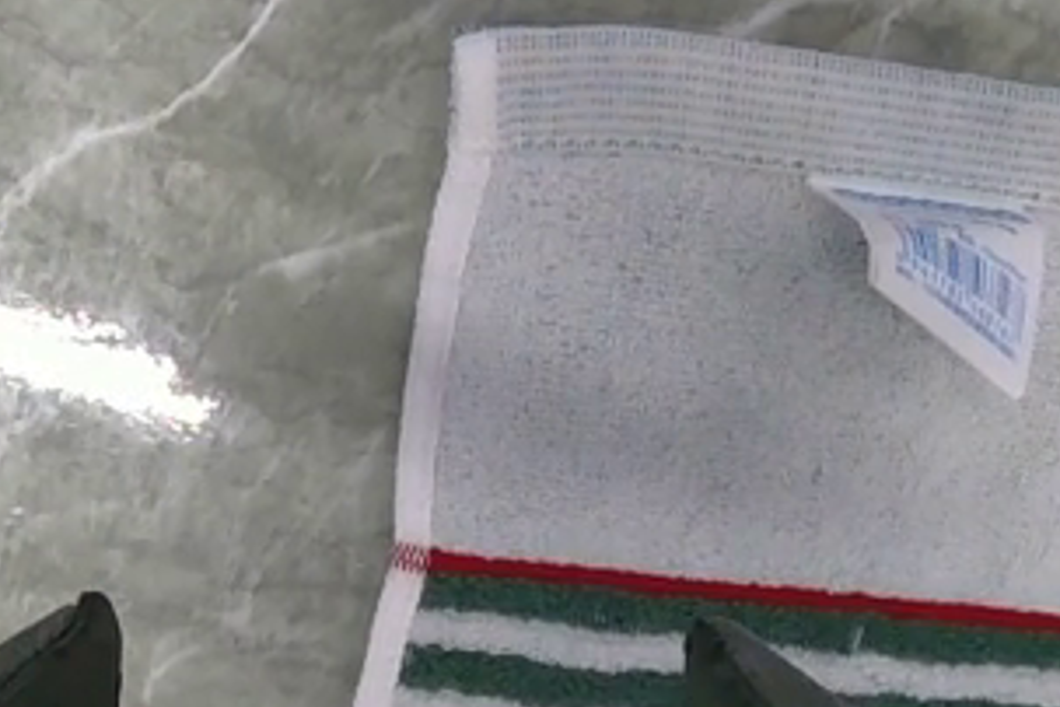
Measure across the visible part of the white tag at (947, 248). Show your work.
Actual size: about 2.1 cm
Edge pixels: (901, 305), (987, 200)
Size in the image = sqrt((987 - 901)^2 + (305 - 200)^2) = 136 px
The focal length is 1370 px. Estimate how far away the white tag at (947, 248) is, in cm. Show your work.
Distance = focal length * actual size / size in the image = 1370 * 2.1 / 136 = 21.2 cm
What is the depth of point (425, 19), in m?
0.20
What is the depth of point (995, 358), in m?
0.23
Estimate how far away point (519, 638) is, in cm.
23.9
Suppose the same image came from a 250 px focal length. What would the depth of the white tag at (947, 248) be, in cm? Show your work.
Distance = focal length * actual size / size in the image = 250 * 2.1 / 136 = 3.9 cm
